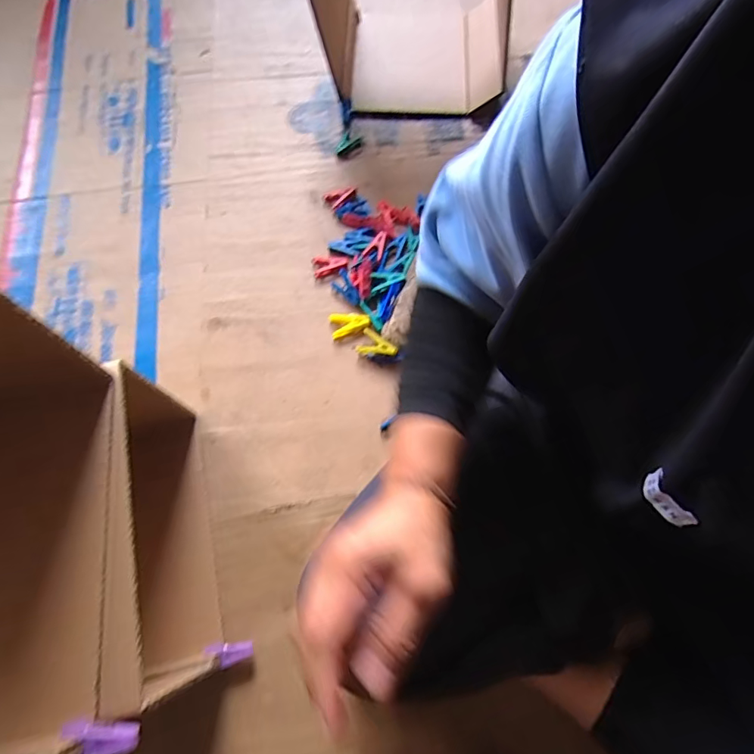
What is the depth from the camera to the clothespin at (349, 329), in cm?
68.3
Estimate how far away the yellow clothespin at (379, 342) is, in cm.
65.7
